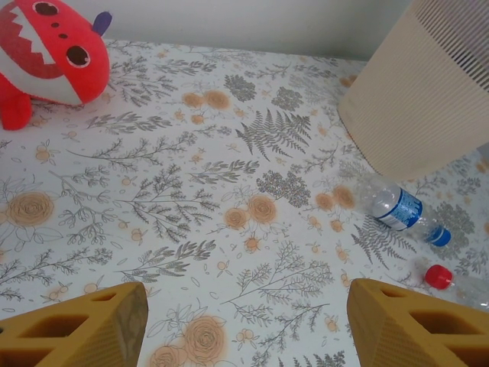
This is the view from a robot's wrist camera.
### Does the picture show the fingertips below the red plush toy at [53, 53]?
yes

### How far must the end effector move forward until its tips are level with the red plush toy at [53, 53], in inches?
10.6 inches

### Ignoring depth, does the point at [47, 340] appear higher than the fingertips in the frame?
no

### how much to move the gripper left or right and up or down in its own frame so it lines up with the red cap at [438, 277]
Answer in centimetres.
right by 26.8 centimetres, down by 22.0 centimetres

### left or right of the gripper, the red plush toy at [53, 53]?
left

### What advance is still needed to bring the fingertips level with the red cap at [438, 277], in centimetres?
24.9 centimetres

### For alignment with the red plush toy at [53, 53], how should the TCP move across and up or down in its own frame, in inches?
left by 8.0 inches, up by 2.4 inches

